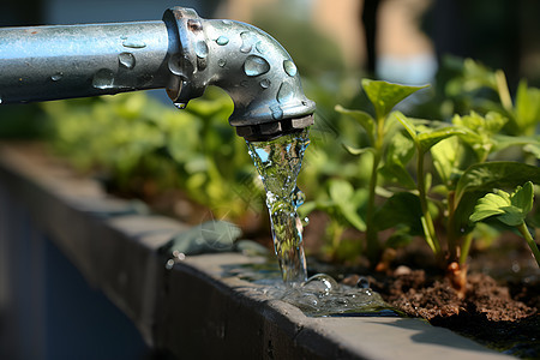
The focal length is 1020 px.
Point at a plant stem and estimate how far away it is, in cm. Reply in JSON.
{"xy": [372, 196], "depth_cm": 39.3}
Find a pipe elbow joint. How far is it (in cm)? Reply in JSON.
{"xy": [237, 73], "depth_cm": 34.2}
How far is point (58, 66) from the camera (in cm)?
31.8
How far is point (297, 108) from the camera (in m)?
0.342
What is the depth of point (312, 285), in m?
0.356
